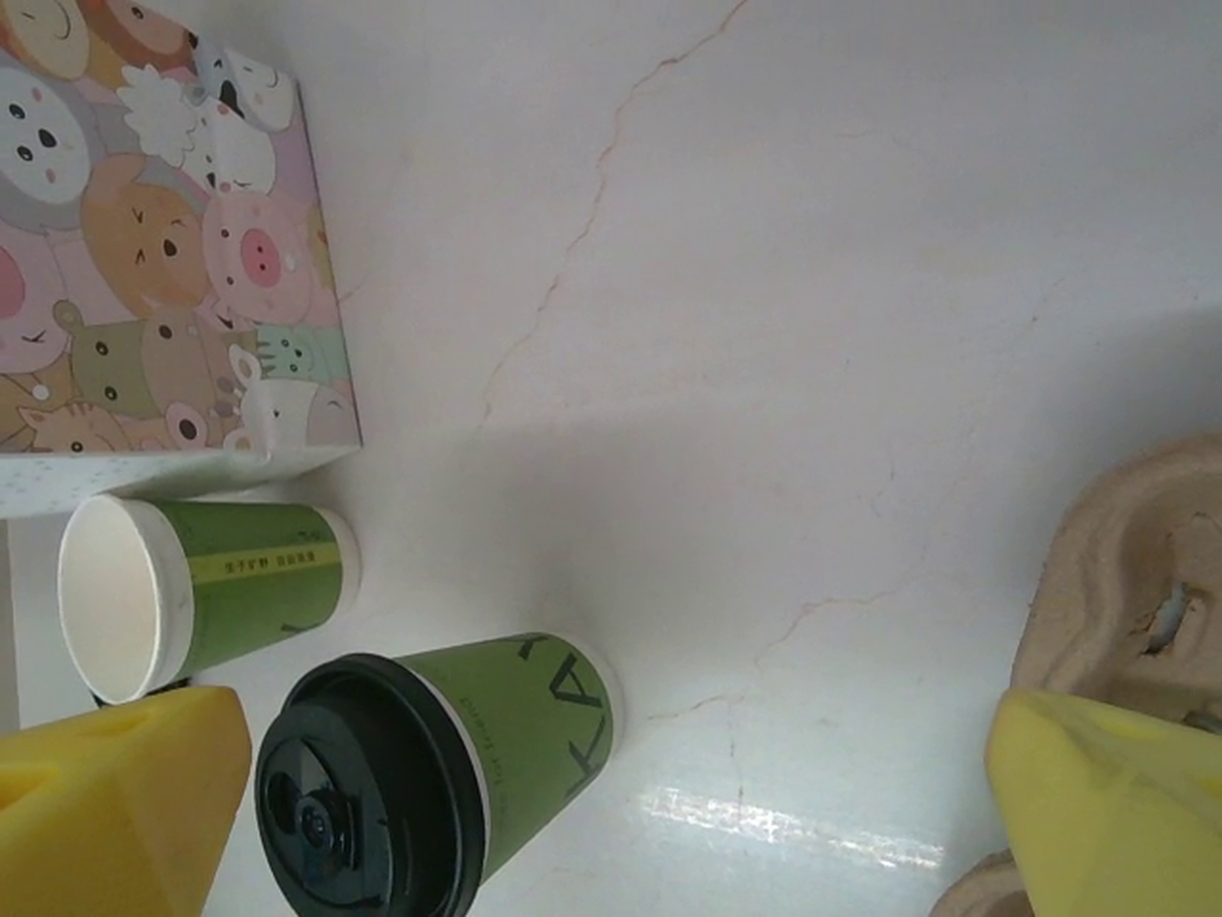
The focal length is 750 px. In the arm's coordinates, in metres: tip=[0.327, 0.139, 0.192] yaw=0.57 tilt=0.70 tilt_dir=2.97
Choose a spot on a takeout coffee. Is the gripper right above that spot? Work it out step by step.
Takeout coffee: at (434, 768)
Where the gripper would land: (904, 558)
Error right in the image ≈ -0.103 m
Error up in the image ≈ -0.055 m
Image right, in the arm's axes = (cos(yaw), sin(yaw)) = (cos(0.57), sin(0.57)) = (0.842, 0.540)
Image up, in the arm's axes = (-sin(yaw), cos(yaw)) = (-0.540, 0.842)
Move = error right * image right + error up * image up = -0.103 * (0.842, 0.540) + (-0.055) * (-0.540, 0.842) = (-0.057, -0.102) m
New position = tip + move = (0.327, 0.139) + (-0.057, -0.102) = (0.270, 0.037) m
Distance to move = sqrt((-0.057)^2 + (-0.102)^2) = 0.117 m
Lined up (within 0.02 m)? 0.117 >= 0.02, so no
